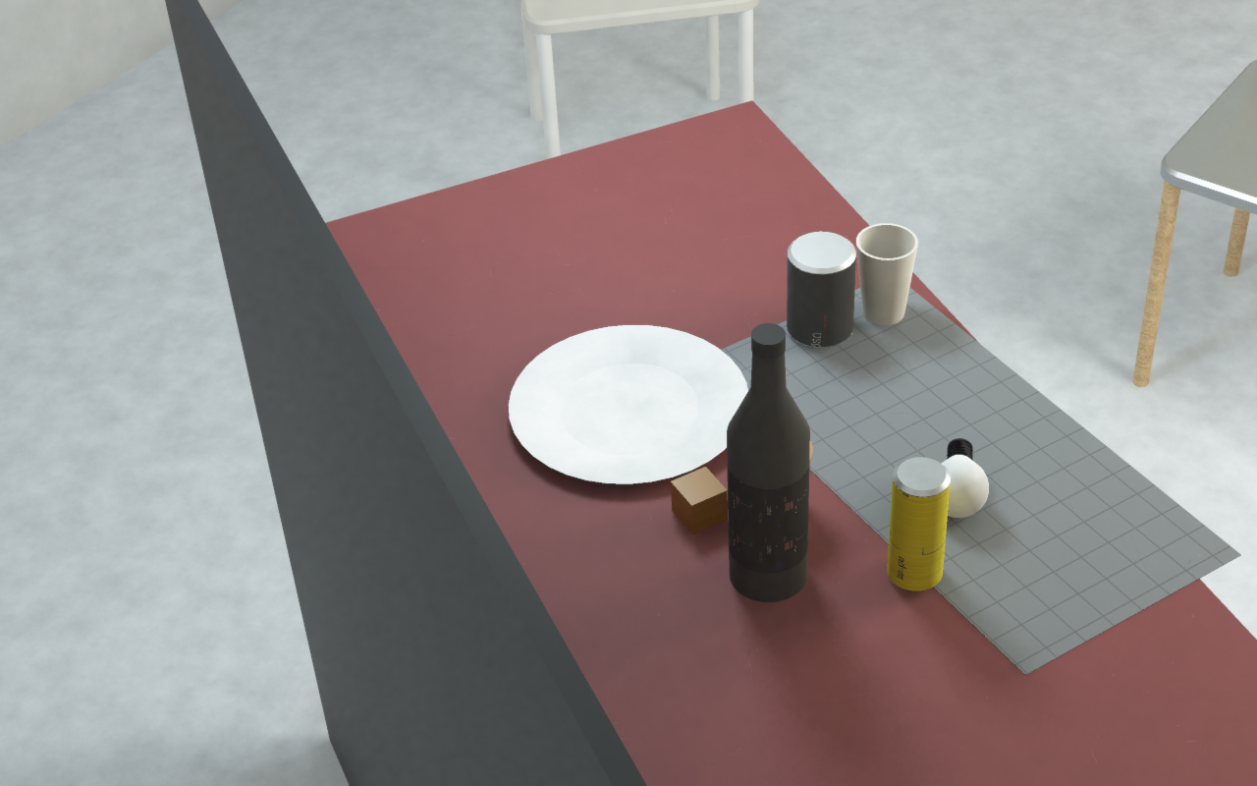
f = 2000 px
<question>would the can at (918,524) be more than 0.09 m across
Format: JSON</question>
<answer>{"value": false}</answer>
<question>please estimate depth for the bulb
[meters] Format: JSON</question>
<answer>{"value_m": 1.9}</answer>
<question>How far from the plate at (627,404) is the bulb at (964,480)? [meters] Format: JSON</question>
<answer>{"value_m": 0.4}</answer>
